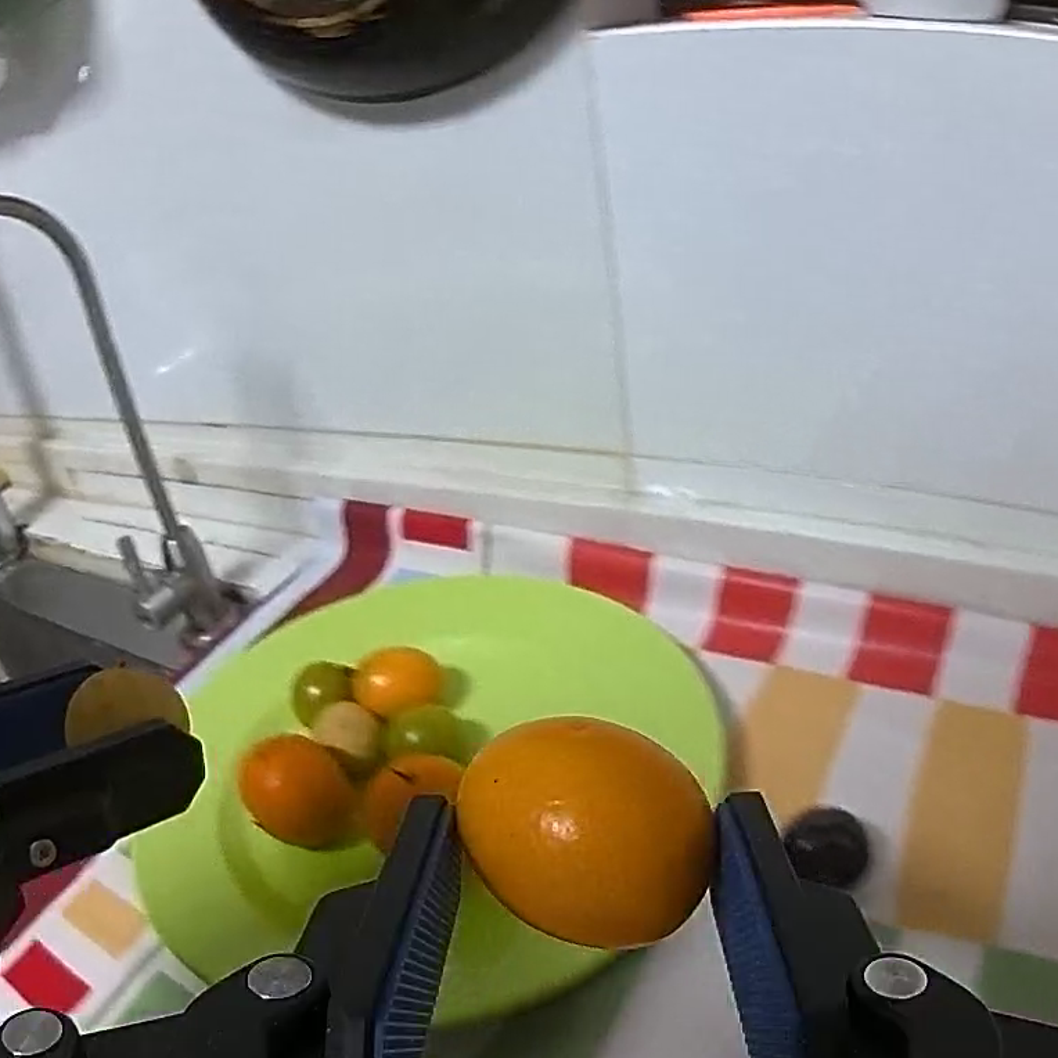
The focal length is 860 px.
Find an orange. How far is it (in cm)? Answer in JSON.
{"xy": [583, 824], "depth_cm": 10.7}
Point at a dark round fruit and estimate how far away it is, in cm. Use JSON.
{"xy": [830, 849], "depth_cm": 24.0}
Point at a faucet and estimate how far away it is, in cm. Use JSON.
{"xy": [183, 593], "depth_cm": 40.9}
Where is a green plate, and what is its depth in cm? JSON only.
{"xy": [229, 893], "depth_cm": 25.7}
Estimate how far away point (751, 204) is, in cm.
28.8
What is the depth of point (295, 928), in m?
0.249
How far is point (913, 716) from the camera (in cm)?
30.8
